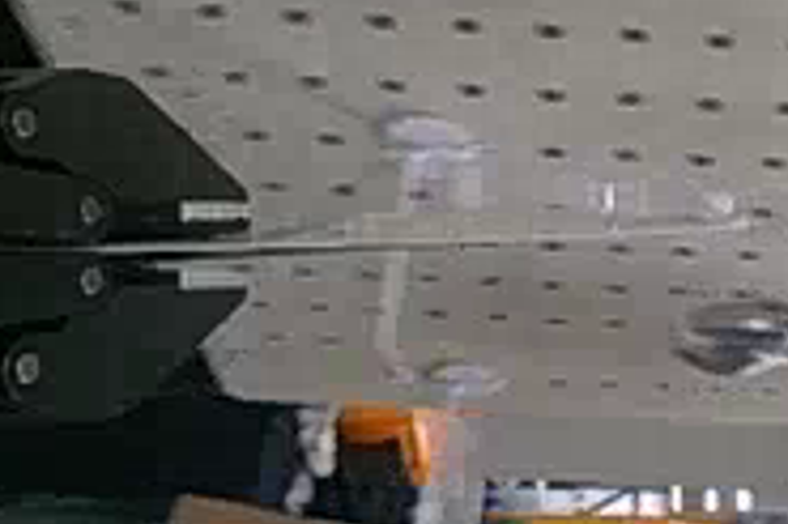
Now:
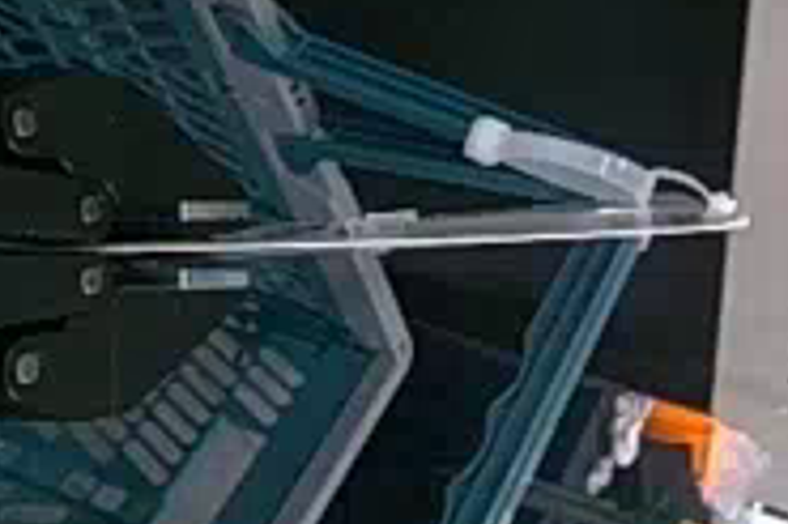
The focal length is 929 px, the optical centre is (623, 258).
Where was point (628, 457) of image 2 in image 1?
[326, 467]
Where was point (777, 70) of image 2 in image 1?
[65, 39]
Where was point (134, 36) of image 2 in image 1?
out of view
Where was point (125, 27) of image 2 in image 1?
out of view
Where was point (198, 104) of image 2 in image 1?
out of view
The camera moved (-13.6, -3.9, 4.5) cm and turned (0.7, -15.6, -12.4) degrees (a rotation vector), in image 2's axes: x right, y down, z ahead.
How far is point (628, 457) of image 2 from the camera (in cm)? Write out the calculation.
Match in image 1: (326, 467)
Lens distortion: small
Corrected for the turn = (326, 467) rotated by (-0.7, 15.6, 12.4) degrees = (550, 429)
Shift in x = 550 − 628 = -78 px
Pixels from centre = 550 − 623 = -73 px
Depth = (focal length × move right − pixels from centre × move ahead) / shift = (929 × (-13.6) − (-73) × 4.5) / (-78) = (-12634.4 − (-328.5)) / (-78) = -12305.9 / (-78) = 157.8 cm
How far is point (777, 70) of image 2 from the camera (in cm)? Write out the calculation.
Match in image 1: (65, 39)
Lens distortion: small
Corrected for the turn = (65, 39) rotated by (-0.7, 15.6, 12.4) degrees = (417, -4)
Shift in x = 417 − 777 = -360 px
Pixels from centre = 417 − 623 = -206 px
Depth = (focal length × move right − pixels from centre × move ahead) / shift = (929 × (-13.6) − (-206) × 4.5) / (-360) = (-12634.4 − (-927)) / (-360) = -11707.4 / (-360) = 32.5 cm
